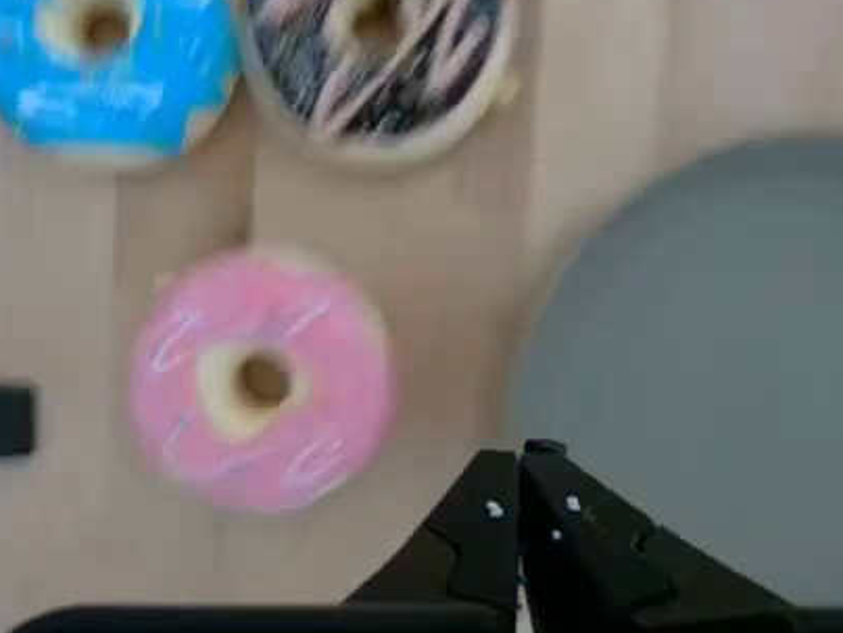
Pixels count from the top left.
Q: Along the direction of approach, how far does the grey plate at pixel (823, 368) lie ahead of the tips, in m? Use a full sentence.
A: In the gripper's forward direction, the gap from the tips to the grey plate at pixel (823, 368) measures 0.121 m.
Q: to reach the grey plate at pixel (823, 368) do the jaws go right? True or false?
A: true
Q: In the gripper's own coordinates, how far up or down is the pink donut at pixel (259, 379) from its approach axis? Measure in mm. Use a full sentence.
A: The TCP, moving up or down in gripper coordinates to center on the pink donut at pixel (259, 379), needs to go 31 mm down.
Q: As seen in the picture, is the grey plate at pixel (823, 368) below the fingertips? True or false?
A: False.
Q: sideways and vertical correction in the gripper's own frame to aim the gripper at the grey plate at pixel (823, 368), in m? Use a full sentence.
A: In the end effector's frame, pointing the fingers straight at the grey plate at pixel (823, 368) calls for a shift of 0.119 m right and 0.033 m down.
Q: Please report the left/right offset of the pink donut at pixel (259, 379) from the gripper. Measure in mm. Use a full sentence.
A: The left/right displacement of the pink donut at pixel (259, 379) relative to the tool tip is 74 mm left.
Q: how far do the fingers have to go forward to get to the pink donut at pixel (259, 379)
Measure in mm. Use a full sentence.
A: Along where the gripper points, the separation between its tips and the pink donut at pixel (259, 379) is 109 mm.
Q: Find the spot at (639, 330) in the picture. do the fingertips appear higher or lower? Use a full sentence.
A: The fingertips are lower in the picture.
